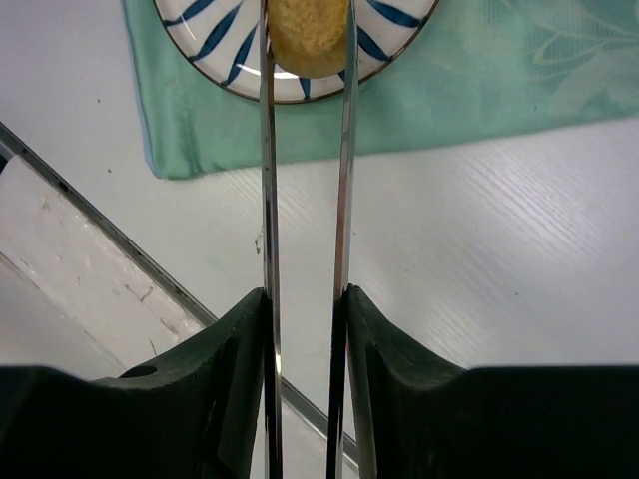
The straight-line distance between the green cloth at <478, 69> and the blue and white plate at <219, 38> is 170 mm.
